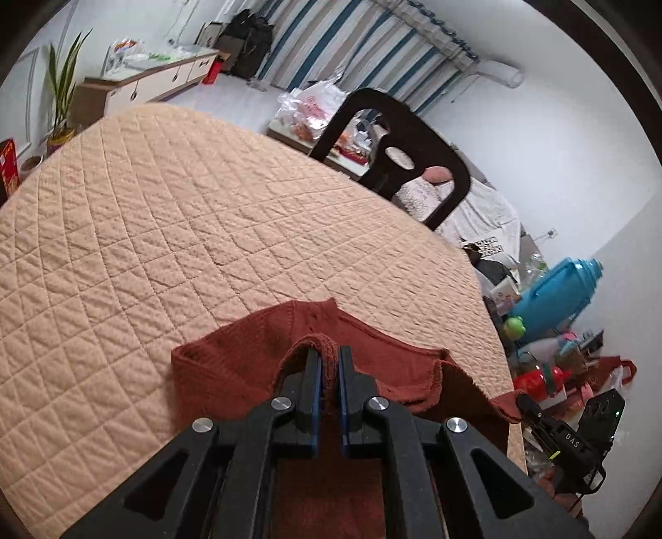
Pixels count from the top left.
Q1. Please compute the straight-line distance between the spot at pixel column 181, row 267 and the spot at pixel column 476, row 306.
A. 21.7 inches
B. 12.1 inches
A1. A.

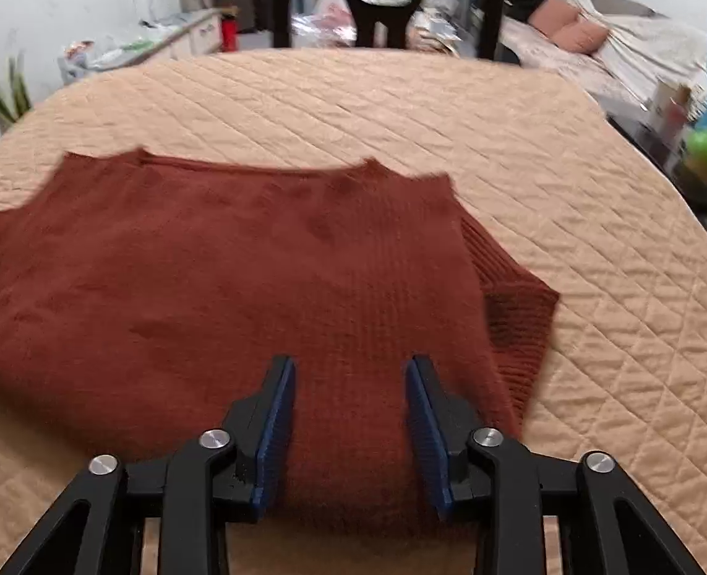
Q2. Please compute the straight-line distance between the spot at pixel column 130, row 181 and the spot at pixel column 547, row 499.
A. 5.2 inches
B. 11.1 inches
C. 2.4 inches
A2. B.

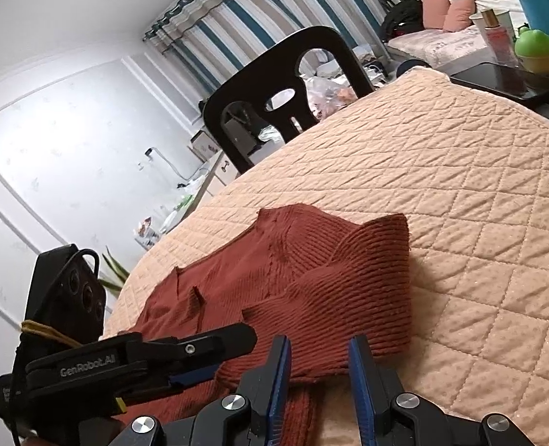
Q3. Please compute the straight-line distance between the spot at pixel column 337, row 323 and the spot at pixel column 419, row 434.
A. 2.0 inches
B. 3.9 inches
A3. B.

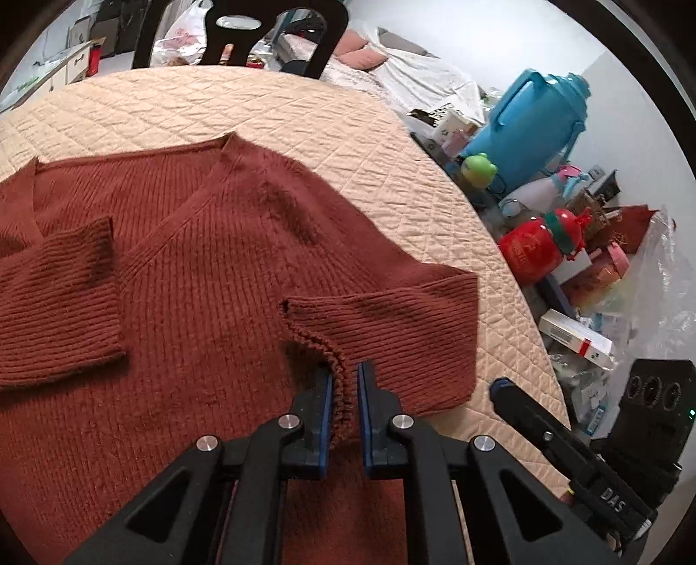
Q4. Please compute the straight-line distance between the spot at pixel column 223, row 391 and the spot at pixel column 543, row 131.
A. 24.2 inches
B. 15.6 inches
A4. A.

